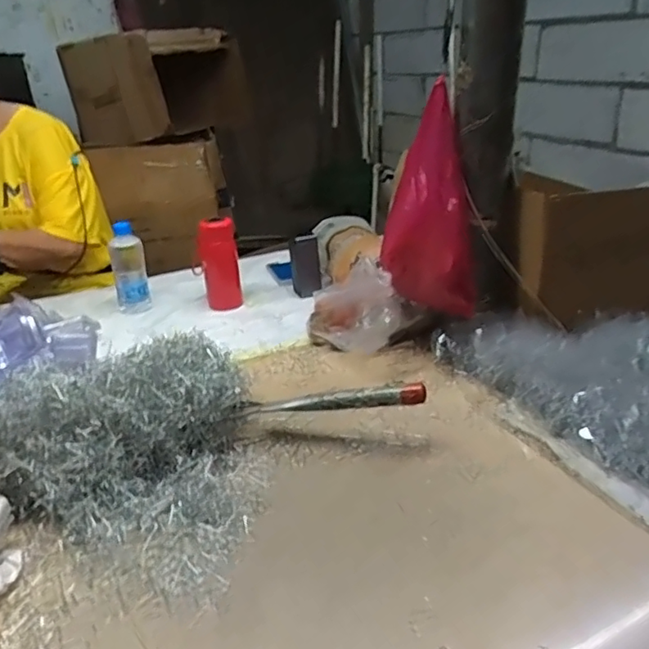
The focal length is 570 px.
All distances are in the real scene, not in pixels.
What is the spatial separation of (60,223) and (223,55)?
1.260 m

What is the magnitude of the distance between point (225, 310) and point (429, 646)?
77.4 cm

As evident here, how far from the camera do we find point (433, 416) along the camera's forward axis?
2.564 ft

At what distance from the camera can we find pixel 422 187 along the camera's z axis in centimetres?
82.3

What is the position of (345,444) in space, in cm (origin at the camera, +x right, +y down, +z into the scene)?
(2.7, 15.3, 73.2)

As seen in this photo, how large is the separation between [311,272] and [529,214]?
0.456 m

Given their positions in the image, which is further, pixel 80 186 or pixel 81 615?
pixel 80 186

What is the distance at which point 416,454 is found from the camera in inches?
28.03

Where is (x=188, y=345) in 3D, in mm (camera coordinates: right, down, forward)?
(-169, 26, 712)

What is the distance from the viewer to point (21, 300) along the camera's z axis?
3.414 feet

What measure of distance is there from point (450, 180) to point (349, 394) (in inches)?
13.40

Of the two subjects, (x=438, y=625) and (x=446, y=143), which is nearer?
(x=438, y=625)

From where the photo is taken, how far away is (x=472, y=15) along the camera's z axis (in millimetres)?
744

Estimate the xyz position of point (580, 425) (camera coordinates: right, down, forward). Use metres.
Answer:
(0.318, 0.126, 0.715)

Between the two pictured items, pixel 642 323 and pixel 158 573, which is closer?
pixel 158 573

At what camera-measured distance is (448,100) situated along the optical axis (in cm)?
80.3

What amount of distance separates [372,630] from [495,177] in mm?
608

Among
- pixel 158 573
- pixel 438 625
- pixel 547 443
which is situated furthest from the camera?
pixel 547 443

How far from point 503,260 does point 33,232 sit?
0.996 meters

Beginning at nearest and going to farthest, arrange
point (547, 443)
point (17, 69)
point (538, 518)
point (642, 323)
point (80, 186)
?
point (538, 518) → point (547, 443) → point (642, 323) → point (80, 186) → point (17, 69)

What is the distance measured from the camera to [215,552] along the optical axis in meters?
0.578

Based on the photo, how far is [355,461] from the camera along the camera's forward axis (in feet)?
2.291

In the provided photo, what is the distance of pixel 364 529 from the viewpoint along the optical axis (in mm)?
598
